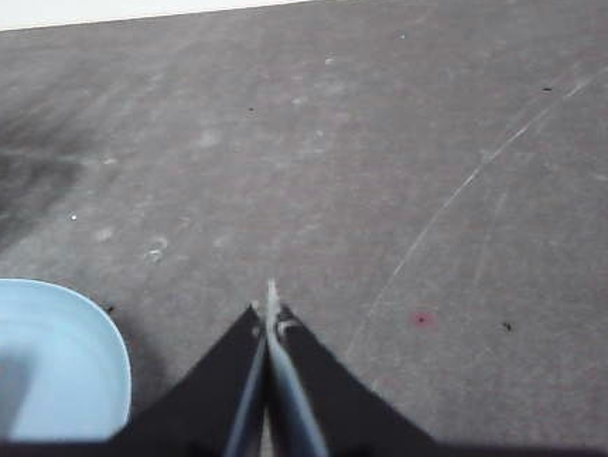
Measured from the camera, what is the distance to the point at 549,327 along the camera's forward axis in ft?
0.94

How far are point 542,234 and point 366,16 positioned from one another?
39.6 centimetres

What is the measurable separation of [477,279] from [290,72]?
31.0cm

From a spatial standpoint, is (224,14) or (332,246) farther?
(224,14)

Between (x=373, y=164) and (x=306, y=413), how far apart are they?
0.34 m

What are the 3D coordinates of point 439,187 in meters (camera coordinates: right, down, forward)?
(0.081, -0.025, 0.387)

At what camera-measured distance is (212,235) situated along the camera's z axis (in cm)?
37.5

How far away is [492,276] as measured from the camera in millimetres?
318

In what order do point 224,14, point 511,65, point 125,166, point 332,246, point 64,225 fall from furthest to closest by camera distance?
point 224,14 → point 511,65 → point 125,166 → point 64,225 → point 332,246

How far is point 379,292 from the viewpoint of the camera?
31.9 centimetres

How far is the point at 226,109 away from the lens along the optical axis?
0.52 metres

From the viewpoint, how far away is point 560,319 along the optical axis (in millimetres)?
291

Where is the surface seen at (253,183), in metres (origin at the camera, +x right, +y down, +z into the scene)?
(-0.033, -0.030, 0.418)

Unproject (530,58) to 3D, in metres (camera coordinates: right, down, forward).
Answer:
(0.181, -0.136, 0.517)

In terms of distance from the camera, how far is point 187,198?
413 millimetres

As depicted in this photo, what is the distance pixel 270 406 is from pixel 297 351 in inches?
0.64

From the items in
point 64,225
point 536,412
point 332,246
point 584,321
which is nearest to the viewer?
point 536,412

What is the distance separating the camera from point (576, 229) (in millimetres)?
339

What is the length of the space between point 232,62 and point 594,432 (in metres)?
0.46

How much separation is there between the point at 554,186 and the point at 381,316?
14.2 centimetres

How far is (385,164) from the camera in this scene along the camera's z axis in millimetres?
415

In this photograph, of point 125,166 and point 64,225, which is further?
point 125,166
